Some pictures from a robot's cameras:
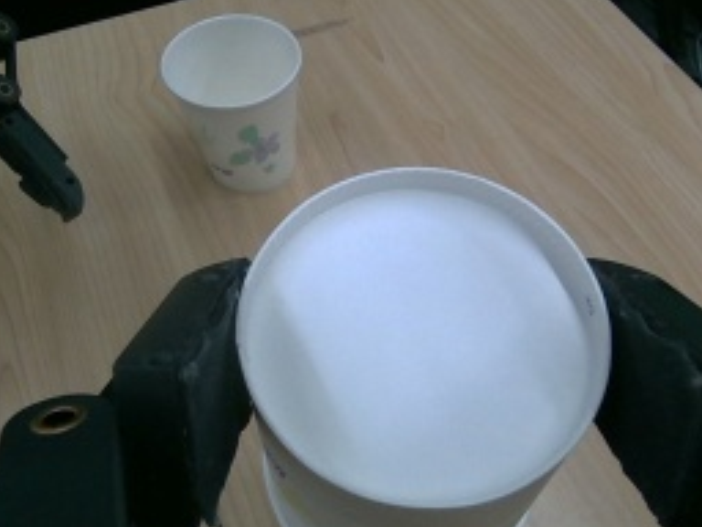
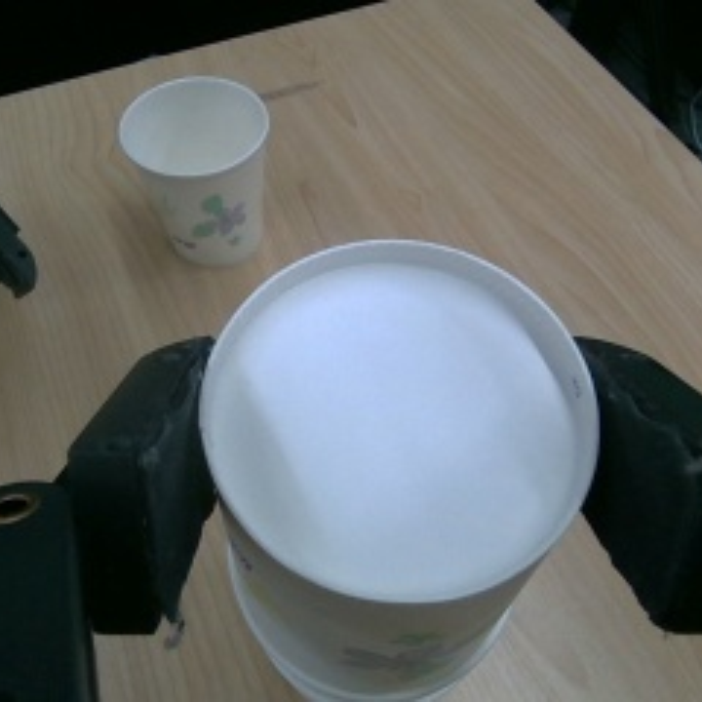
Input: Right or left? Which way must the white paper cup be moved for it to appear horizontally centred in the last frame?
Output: right
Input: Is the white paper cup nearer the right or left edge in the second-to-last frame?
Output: left
